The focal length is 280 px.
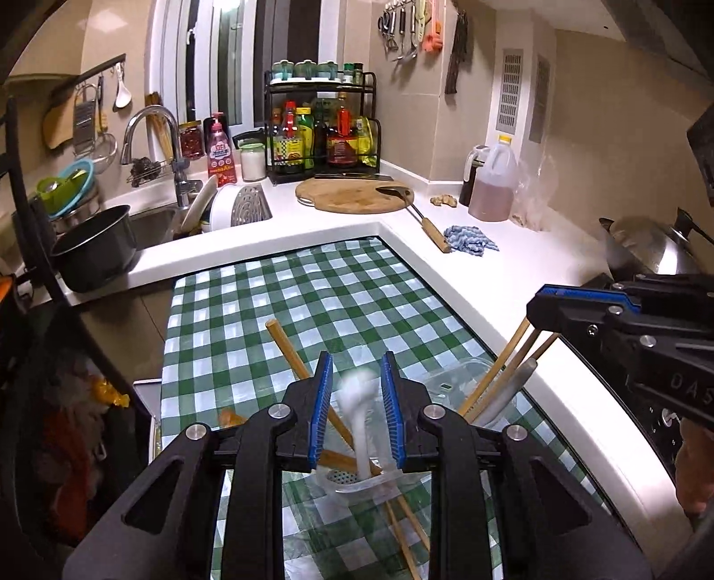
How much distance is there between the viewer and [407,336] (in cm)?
41.7

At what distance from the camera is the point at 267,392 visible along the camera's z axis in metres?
0.326

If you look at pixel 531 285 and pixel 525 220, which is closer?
pixel 531 285

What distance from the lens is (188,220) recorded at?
24.89 inches

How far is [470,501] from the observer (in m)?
0.044

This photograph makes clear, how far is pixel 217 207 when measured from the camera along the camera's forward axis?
1.983 feet

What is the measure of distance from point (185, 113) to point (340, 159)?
69.7 cm

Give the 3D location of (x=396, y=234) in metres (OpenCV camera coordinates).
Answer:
(0.083, -0.118, 0.577)

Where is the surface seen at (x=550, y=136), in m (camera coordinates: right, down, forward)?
(0.619, -0.493, 0.614)

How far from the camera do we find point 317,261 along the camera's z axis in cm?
57.2

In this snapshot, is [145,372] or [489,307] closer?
[489,307]

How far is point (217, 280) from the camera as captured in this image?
1.670ft

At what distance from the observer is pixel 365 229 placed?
634mm

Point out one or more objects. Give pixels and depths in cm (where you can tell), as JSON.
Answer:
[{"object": "clear plastic container", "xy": [451, 388]}, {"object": "wok", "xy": [652, 245]}, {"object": "green checked cloth", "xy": [312, 295], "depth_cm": 48.3}, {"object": "white handle", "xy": [509, 392], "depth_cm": 15.5}, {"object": "white spoon", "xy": [359, 423]}]

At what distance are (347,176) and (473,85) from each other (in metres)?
0.517

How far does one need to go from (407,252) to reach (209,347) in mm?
407

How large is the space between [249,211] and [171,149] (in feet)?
1.744

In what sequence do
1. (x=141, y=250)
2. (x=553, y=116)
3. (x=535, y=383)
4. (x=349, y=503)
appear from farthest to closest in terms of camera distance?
(x=553, y=116), (x=141, y=250), (x=535, y=383), (x=349, y=503)
